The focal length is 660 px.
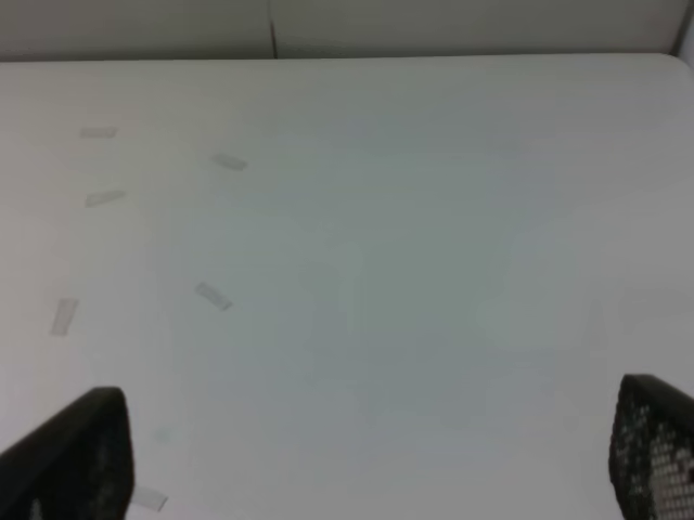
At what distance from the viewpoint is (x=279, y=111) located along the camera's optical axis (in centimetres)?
60.8

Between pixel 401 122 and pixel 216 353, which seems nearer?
pixel 216 353

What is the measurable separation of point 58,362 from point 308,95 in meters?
0.330

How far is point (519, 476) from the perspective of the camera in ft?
1.214

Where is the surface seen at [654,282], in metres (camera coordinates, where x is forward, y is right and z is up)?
(0.462, 0.211, -0.015)

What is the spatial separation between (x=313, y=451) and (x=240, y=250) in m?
0.172

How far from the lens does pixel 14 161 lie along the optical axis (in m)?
0.560

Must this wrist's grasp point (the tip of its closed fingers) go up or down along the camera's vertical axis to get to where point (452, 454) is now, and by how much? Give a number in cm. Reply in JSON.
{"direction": "down", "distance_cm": 8.1}

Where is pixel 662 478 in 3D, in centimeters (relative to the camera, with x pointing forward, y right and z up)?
(10.8, 5.1, -3.5)

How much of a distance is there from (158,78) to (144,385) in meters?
0.345

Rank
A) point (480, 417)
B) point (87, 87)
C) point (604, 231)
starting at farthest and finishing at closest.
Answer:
1. point (87, 87)
2. point (604, 231)
3. point (480, 417)

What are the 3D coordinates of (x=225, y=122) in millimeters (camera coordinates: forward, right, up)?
(596, -112, 124)

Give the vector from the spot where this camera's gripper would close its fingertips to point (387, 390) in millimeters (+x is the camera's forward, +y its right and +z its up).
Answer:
(288, 21, -51)

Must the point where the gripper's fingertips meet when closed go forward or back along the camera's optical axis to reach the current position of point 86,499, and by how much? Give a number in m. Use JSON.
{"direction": "back", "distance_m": 0.025}

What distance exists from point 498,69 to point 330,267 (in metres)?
0.302

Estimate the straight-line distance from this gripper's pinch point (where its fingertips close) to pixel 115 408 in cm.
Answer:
4.3

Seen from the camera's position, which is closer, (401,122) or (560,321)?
(560,321)

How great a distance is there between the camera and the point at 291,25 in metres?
0.651

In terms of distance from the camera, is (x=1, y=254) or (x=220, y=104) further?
(x=220, y=104)

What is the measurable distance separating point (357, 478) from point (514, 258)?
0.662 ft

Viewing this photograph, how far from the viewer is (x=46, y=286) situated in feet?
1.541

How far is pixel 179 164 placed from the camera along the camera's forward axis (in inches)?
21.98

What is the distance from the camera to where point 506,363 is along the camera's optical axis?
1.377 feet

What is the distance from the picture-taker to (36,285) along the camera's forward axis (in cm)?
47.0

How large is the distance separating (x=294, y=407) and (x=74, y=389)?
13.8cm

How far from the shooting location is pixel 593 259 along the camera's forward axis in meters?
0.479

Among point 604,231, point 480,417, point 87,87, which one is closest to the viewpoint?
point 480,417
